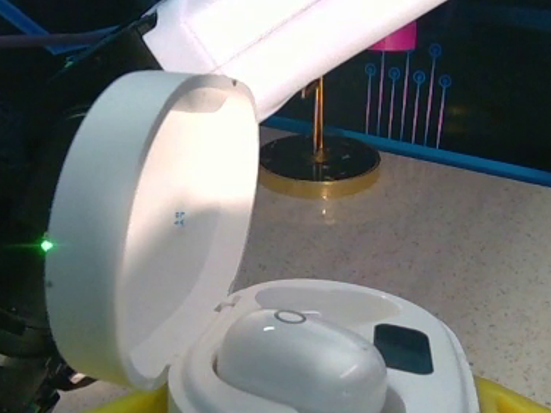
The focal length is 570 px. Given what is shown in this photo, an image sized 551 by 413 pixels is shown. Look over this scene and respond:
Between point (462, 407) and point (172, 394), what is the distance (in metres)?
0.03

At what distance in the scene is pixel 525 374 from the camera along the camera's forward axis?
1.292ft

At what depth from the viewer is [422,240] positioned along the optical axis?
56.1cm

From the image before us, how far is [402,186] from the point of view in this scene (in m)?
0.67

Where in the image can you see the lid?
(147, 230)

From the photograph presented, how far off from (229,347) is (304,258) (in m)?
0.47

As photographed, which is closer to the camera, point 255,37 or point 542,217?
point 255,37

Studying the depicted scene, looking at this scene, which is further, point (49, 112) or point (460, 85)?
point (460, 85)

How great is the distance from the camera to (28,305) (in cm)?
25.3

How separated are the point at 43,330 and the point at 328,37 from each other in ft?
0.59

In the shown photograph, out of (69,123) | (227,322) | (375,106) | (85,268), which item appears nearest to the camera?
(85,268)

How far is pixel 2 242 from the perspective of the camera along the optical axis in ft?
0.81

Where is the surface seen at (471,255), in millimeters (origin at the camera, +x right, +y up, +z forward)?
(187, -47, 533)

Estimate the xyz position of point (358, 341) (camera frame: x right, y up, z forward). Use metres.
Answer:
(0.010, -0.017, 0.069)

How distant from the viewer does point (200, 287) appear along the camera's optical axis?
9.3 centimetres

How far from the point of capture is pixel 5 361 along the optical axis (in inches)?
10.28

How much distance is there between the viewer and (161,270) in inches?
3.26

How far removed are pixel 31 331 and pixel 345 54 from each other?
18.2 cm
